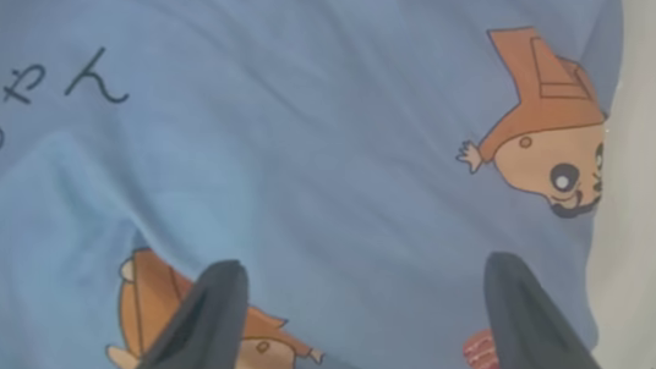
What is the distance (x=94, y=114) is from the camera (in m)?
0.122

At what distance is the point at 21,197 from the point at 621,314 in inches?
6.42

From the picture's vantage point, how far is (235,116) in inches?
4.76

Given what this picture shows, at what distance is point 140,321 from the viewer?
13.3 cm

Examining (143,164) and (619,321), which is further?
(619,321)

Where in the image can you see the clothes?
(288,47)

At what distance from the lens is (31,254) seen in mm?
132

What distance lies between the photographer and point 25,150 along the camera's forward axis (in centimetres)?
12.5

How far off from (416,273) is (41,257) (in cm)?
7.9

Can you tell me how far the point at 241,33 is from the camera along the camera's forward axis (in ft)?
0.390

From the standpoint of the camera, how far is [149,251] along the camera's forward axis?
0.130m

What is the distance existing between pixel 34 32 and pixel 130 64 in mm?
21

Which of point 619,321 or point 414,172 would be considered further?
point 619,321

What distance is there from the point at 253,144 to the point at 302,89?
15 millimetres

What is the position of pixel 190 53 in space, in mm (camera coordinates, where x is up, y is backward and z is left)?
(26, -119, 27)

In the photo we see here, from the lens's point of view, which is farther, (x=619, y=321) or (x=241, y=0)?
(x=619, y=321)

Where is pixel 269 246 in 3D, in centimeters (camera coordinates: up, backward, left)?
(-1.3, -12.5, 1.2)

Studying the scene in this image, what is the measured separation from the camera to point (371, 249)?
12.8 cm
